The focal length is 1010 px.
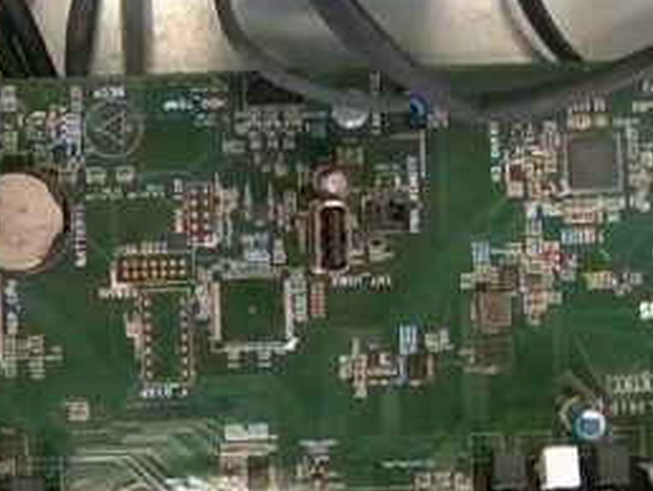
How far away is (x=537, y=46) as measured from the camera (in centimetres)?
23.0

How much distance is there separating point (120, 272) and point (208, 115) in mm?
38

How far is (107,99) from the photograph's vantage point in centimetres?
20.9

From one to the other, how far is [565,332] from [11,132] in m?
0.125

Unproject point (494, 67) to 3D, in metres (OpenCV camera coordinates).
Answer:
(0.036, -0.038, 0.217)

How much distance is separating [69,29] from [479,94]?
0.301 feet

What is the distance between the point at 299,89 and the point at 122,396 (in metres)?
0.074

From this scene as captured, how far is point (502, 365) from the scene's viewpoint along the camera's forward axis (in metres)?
0.219

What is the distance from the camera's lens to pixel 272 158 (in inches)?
8.38

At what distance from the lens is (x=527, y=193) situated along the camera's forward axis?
21.8 cm

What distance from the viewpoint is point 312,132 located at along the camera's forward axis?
0.213 meters

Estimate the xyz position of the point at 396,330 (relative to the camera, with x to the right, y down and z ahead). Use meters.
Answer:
(0.014, 0.018, 0.217)

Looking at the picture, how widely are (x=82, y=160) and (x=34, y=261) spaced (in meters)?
0.024

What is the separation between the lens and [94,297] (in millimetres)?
210

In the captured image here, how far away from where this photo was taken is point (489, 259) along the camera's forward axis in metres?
0.218

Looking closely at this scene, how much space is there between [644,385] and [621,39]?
78 mm

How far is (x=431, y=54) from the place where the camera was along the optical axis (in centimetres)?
22.9

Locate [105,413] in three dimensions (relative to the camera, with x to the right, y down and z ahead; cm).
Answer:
(-4.7, 3.5, 21.1)
